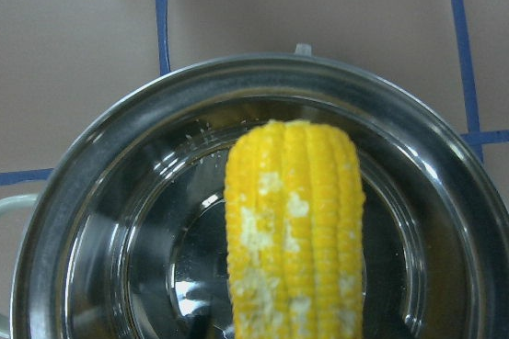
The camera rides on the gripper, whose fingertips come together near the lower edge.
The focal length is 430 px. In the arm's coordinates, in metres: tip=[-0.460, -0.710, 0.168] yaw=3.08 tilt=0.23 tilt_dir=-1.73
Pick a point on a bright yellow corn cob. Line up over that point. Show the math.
Bright yellow corn cob: at (295, 265)
Going straight down, the gripper lands at: (294, 335)
Error right in the picture ~ 0.001 m
Error up in the picture ~ 0.026 m
Picture right, in the arm's axes = (cos(yaw), sin(yaw)) = (cos(3.08), sin(3.08)) = (-0.998, 0.062)
Picture up, in the arm's axes = (-sin(yaw), cos(yaw)) = (-0.062, -0.998)
Move = error right * picture right + error up * picture up = 0.001 * (-0.998, 0.062) + 0.026 * (-0.062, -0.998) = (-0.003, -0.026) m
New position = tip + move = (-0.460, -0.710) + (-0.003, -0.026) = (-0.463, -0.736) m
Distance to move = sqrt((-0.003)**2 + (-0.026)**2) = 0.026 m
Lined up before the move (within 0.02 m)? 0.026 >= 0.02, so no
